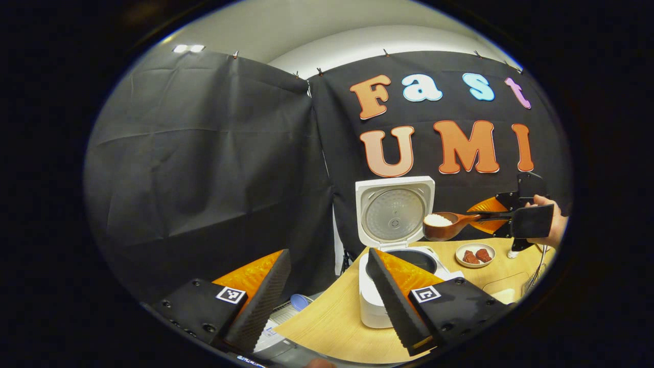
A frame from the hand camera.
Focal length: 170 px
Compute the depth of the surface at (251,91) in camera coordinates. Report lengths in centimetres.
Around 67.8cm.

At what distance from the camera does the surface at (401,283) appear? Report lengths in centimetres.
Approximately 7.9cm.

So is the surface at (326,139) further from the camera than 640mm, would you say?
yes

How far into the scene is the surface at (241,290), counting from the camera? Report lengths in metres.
0.069m from the camera.

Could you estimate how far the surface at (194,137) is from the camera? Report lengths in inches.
Approximately 17.6in.

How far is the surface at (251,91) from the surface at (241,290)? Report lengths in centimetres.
Around 95.9cm.

